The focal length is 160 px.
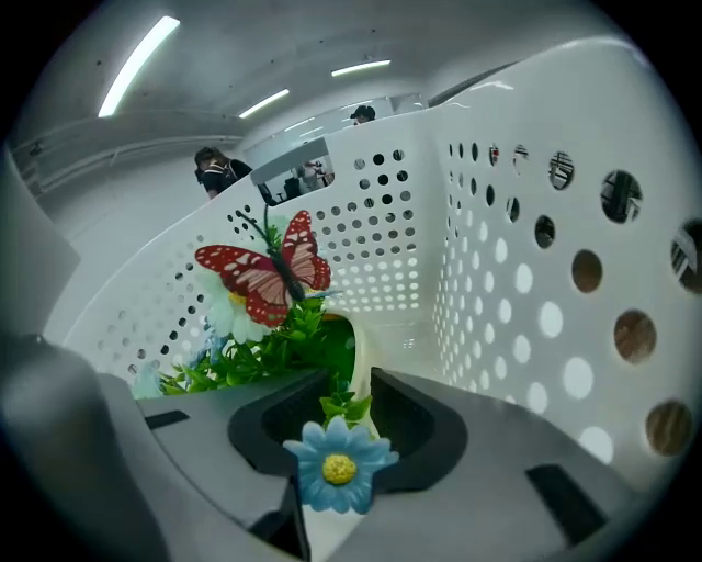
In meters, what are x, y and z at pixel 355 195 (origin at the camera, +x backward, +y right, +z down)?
(-0.134, 0.003, -0.079)

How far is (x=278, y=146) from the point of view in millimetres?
3552

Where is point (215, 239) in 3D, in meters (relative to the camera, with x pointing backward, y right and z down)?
(-0.159, -0.161, -0.055)

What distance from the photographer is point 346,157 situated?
114 mm

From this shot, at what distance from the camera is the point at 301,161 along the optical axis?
0.409ft

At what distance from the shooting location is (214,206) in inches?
5.65

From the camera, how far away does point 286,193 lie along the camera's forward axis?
4259mm

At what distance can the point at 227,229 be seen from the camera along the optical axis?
159mm

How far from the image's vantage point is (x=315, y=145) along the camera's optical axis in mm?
112

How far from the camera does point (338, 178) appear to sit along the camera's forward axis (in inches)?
4.94

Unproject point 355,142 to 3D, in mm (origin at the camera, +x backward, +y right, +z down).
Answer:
(-105, 3, -113)

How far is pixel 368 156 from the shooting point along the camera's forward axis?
111mm
